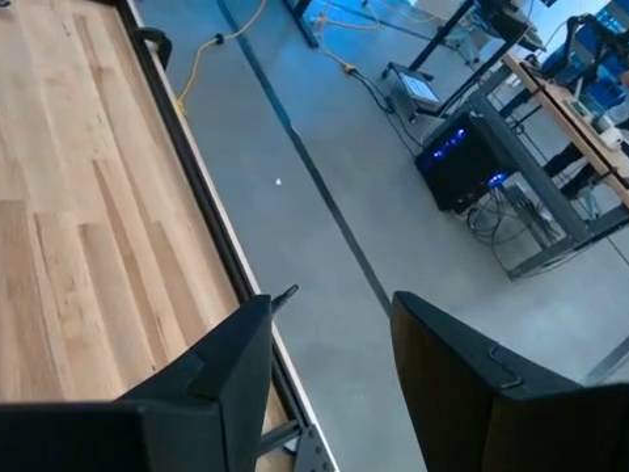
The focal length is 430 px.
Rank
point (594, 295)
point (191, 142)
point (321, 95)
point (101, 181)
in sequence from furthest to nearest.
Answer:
point (594, 295) → point (321, 95) → point (191, 142) → point (101, 181)

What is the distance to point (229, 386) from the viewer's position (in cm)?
6.2

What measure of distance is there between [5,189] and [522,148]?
115.59 inches

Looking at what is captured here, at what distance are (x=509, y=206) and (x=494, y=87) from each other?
87.9cm

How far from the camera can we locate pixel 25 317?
43.5cm

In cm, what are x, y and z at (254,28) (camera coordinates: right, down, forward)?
(-43.8, -151.4, 306.8)

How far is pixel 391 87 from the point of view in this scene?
12.241ft

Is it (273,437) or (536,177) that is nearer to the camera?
(273,437)

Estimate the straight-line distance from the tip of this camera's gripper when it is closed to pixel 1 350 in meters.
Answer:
0.448

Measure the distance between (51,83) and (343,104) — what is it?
106.32 inches

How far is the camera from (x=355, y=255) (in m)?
2.273

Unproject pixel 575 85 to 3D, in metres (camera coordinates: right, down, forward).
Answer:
(1.735, -0.999, 2.914)

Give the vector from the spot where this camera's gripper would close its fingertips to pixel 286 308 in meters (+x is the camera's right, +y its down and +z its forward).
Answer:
(-0.127, 0.292, 1.701)

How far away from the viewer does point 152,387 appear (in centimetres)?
6.0

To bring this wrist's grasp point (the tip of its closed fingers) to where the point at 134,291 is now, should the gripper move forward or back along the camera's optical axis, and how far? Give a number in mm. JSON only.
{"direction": "forward", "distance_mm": 411}

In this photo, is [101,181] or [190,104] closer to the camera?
[101,181]

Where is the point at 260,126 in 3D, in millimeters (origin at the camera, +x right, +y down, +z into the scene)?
(-319, -636, 2460)

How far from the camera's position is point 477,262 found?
2.897 metres

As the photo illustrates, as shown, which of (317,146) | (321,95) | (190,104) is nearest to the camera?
(190,104)

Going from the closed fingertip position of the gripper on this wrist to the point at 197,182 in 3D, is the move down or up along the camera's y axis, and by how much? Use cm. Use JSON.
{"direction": "up", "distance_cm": 10.4}

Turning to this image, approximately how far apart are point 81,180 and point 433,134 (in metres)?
3.225

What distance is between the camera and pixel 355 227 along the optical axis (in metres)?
2.405

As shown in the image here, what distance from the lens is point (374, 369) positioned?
1.899m

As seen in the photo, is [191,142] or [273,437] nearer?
[273,437]

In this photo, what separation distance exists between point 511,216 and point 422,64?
1779 mm

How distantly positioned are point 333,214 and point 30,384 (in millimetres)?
2014

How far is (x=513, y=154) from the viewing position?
2852 millimetres
